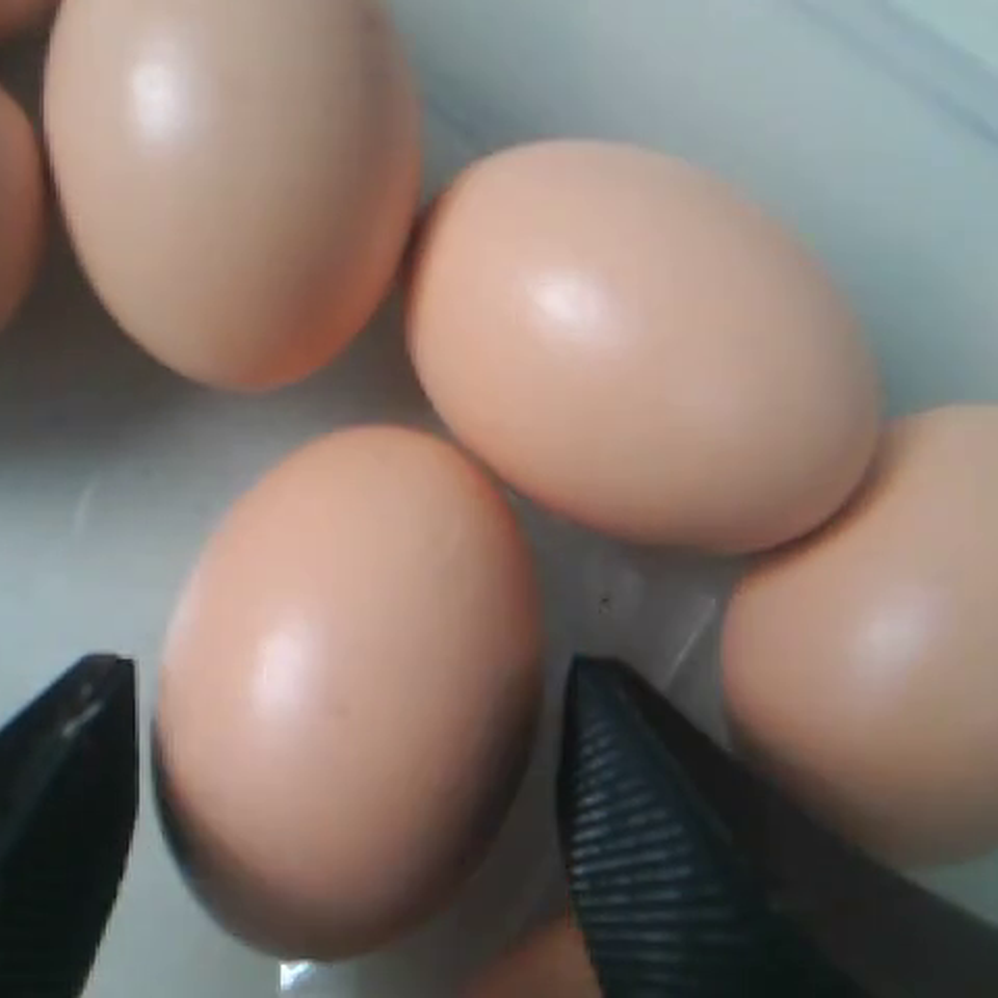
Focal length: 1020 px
- The brown egg at (645, 354): left or right of the hand? Reply in plain English.
- The lateral correction needed for the brown egg at (645, 354) is to the right.
